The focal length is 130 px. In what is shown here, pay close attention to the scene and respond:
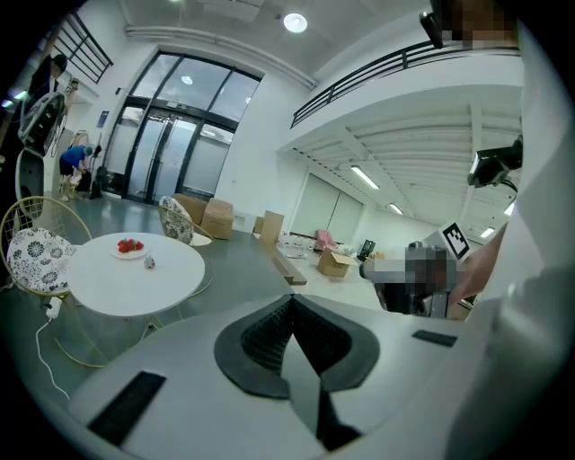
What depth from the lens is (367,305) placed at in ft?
7.62

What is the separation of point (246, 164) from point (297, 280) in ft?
9.85

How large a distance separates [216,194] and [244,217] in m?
0.95

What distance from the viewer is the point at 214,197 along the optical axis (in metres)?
3.12

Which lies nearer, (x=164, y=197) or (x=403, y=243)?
(x=164, y=197)

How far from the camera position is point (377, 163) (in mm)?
2458

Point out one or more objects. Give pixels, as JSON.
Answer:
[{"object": "plate", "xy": [131, 256]}]

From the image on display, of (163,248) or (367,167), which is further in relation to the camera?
(367,167)

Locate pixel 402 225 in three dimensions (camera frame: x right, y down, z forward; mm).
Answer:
(4818, -111, 4850)

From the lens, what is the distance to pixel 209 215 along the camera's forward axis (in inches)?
89.48

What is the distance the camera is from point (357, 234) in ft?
18.95

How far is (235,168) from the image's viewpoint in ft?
10.35

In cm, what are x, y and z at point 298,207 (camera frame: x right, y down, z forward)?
(30.3, -66.5, 434.5)

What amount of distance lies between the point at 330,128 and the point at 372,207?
522.8 centimetres

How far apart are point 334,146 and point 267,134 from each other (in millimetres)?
1827

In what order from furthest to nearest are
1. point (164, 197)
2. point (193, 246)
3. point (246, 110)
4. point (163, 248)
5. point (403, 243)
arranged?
point (403, 243) > point (246, 110) > point (193, 246) > point (164, 197) > point (163, 248)

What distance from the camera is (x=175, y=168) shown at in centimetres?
269.0

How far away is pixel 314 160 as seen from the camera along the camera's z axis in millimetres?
3977
